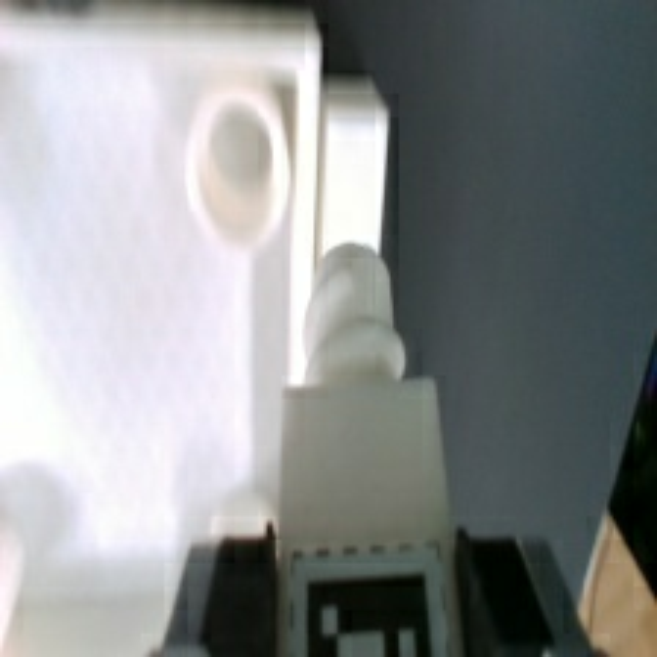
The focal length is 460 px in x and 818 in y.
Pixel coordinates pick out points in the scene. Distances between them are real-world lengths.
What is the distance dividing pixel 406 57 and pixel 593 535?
0.613 feet

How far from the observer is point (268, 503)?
21.8 cm

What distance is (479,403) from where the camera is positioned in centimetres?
22.4

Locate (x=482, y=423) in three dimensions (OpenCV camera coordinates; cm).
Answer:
(7.3, 2.8, 22.7)

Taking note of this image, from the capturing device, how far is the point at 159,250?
0.18m

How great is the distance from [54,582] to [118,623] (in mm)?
31

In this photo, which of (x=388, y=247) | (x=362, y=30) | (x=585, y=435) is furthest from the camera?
(x=585, y=435)

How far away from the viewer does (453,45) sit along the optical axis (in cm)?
17.9

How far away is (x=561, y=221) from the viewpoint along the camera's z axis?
205 millimetres

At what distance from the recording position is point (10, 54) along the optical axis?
0.513ft

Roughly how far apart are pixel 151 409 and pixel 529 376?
174 mm

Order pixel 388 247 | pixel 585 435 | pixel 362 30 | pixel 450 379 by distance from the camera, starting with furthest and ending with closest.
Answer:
pixel 585 435, pixel 450 379, pixel 388 247, pixel 362 30

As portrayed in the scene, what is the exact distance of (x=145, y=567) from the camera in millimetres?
217

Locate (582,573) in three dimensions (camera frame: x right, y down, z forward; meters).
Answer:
(0.141, 0.079, 0.263)

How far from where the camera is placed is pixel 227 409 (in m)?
0.20

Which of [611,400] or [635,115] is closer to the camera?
[635,115]

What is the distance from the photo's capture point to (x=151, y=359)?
0.19 metres

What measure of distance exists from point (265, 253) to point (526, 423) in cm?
13.8

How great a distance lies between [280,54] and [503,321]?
0.399 ft

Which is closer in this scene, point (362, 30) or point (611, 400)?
point (362, 30)

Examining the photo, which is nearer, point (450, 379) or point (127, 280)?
point (127, 280)

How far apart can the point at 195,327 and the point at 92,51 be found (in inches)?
2.64

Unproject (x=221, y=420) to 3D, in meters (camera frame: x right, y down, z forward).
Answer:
(-0.049, 0.024, 0.203)
